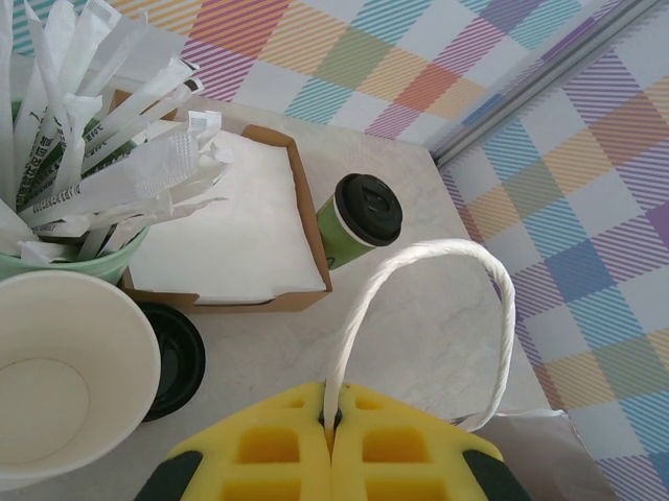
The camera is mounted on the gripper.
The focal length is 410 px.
Were the packet cup at pixel x=63, y=261 swapped with the coffee, would the packet cup at pixel x=63, y=261 move toward the left side of the frame?
no
Which direction, left or right, would the loose black lid travel in this view if relocated farther from the gripper on the same side?
left
For an observer way out past the packet cup at pixel x=63, y=261 and the loose black lid, facing the camera, which would be the background object, the loose black lid or the packet cup at pixel x=63, y=261?
the packet cup
To nudge the loose black lid with the gripper, which way should the gripper head, left or right, from the camera's view?
left
Packing a shelf left to right in the order shown in the photo, does the coffee go in before or after the cream cup at pixel x=63, y=386?
after
In a depth map where nearer surfaces are rendered brighter, which of the loose black lid or the packet cup at pixel x=63, y=261 would appear brighter?
the packet cup
